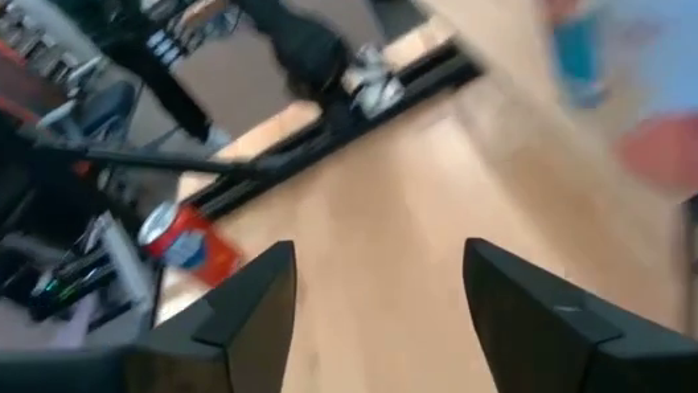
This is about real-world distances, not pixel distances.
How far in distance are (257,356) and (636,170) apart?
0.208m

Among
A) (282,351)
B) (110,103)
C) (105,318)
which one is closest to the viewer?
(282,351)

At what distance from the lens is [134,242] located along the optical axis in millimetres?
650

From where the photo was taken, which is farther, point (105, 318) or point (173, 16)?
point (105, 318)

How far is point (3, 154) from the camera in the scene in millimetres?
514

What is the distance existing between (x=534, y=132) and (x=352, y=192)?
8.71 inches

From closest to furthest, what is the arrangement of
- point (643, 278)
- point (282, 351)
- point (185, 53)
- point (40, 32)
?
point (282, 351)
point (643, 278)
point (185, 53)
point (40, 32)

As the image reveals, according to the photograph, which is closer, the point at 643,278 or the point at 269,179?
the point at 643,278

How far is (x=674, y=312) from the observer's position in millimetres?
302

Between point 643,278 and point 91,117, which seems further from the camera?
point 91,117

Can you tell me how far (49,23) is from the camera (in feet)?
12.073

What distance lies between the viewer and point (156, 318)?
23.05 inches

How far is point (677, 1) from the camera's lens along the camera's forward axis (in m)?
0.138

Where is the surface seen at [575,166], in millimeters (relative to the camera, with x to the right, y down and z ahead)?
(216, -29, 412)

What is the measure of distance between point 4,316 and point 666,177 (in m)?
2.447

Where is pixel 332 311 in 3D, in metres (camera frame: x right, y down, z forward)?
(-0.017, 0.118, 0.447)

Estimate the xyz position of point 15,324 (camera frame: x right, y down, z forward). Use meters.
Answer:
(-1.502, 0.577, 1.906)

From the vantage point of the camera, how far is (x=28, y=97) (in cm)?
246.1

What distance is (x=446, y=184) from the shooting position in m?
0.477

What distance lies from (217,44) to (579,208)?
5.472 feet

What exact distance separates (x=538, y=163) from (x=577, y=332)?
40.5cm

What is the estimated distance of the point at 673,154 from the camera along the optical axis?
0.184 metres

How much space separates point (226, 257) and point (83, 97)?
3.135 m
